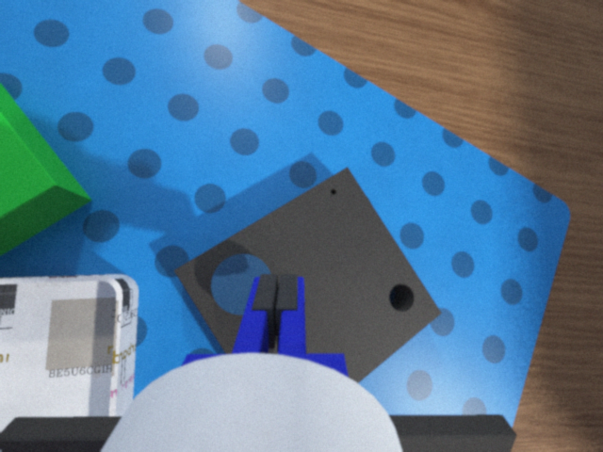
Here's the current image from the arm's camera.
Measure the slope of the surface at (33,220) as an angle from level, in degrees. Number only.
90

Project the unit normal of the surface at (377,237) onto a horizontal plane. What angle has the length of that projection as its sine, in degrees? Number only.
0

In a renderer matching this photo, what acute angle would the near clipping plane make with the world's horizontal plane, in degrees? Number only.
14

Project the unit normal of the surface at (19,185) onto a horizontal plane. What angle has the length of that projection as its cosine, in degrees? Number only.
90

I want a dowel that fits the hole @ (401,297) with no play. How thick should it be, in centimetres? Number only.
2.0

